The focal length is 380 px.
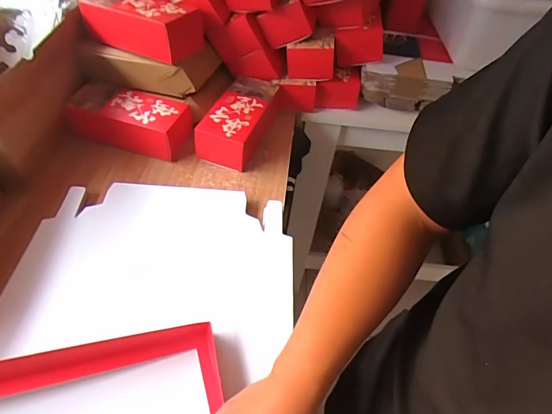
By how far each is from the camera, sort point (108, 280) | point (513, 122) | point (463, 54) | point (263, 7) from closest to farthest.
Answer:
point (513, 122) → point (108, 280) → point (263, 7) → point (463, 54)

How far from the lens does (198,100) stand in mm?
669

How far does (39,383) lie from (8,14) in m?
0.569

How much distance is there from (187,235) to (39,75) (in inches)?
12.53

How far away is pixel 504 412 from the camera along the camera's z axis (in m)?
0.222

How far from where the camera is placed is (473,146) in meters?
0.255

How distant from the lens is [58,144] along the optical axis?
604 millimetres

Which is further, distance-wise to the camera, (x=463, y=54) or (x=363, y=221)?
(x=463, y=54)

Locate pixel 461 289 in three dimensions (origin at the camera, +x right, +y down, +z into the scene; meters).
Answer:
(0.134, 0.059, 0.274)

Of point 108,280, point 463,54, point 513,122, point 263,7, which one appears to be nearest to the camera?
point 513,122

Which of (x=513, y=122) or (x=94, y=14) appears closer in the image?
(x=513, y=122)

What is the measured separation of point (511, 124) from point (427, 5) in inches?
30.14

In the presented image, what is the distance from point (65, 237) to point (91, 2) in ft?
1.269

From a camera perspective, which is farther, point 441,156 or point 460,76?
point 460,76

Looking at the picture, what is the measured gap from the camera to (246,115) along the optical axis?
652 mm

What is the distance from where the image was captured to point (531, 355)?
210mm

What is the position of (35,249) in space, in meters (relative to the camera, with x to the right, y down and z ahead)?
(-0.331, 0.059, 0.516)

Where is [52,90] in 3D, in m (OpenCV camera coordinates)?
(-0.348, -0.182, 0.578)

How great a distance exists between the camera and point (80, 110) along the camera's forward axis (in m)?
0.618

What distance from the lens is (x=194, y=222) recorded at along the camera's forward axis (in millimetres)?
587

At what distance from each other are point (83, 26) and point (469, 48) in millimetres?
705

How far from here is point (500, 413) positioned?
224mm

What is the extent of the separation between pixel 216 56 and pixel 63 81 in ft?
0.867
